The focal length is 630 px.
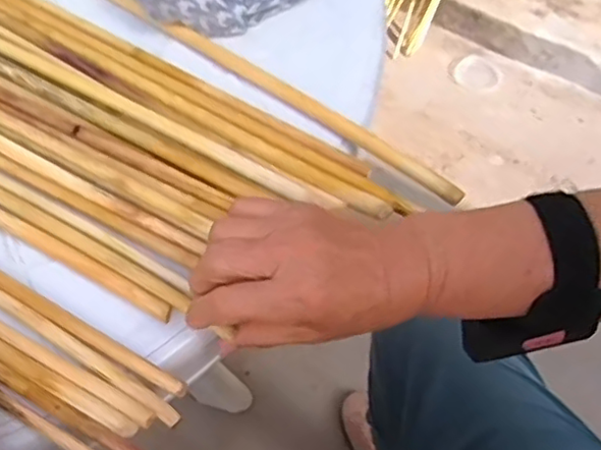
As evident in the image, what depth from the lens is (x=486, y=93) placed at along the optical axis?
4.881ft

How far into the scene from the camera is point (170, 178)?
0.406 metres

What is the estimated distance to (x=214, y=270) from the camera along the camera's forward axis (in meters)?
0.327

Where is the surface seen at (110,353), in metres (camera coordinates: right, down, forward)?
(-0.108, 0.073, 0.340)

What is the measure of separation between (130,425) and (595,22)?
1.457 m

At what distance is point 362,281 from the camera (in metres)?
0.339

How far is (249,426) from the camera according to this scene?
1.019 m

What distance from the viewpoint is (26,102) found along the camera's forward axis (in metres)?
0.422

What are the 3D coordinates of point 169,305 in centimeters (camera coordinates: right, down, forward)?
(-7.8, 4.8, 36.4)

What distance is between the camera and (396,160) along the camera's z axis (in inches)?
17.94

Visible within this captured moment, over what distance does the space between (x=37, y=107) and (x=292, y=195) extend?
0.186 meters

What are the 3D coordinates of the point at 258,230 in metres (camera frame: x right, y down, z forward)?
(-0.024, 0.004, 0.337)

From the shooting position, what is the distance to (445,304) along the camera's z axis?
355mm

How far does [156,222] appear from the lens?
39.3 cm

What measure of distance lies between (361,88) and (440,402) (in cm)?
27.9
